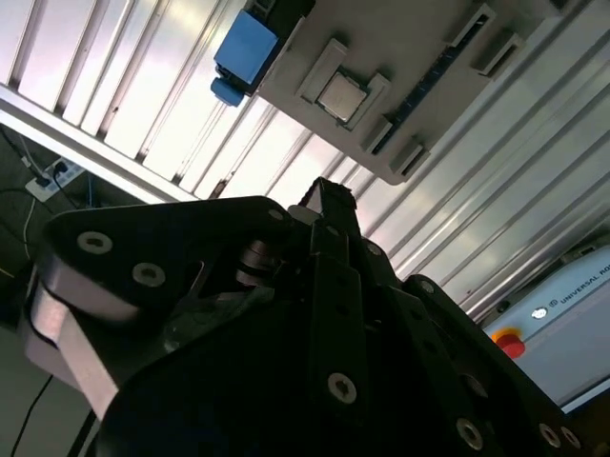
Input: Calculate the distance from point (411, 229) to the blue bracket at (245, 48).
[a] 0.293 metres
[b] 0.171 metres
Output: [a] 0.293 metres
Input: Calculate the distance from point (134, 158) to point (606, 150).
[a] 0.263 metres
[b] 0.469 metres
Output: [b] 0.469 metres
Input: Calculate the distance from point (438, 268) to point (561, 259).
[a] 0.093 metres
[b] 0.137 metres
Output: [b] 0.137 metres
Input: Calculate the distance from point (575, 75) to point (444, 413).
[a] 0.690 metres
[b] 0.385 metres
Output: [b] 0.385 metres
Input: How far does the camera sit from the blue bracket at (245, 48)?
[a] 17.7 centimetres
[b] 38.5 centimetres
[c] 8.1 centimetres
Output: [a] 17.7 centimetres
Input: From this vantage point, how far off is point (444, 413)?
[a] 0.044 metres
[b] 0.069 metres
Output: [b] 0.069 metres
